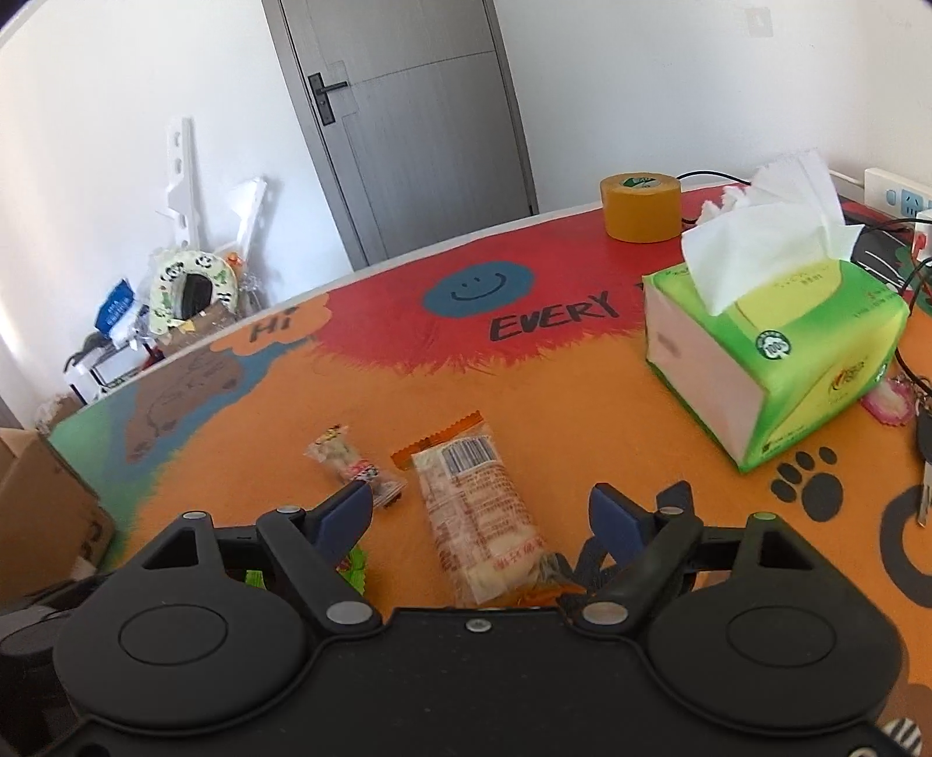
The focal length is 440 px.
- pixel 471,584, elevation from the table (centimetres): 2
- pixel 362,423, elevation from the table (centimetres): 0
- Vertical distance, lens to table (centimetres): 17
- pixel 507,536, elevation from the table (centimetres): 2
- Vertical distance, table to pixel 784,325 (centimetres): 6
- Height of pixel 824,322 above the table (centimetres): 6
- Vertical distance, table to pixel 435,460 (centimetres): 2
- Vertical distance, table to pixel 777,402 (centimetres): 5
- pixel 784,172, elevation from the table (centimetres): 11
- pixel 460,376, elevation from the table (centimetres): 0
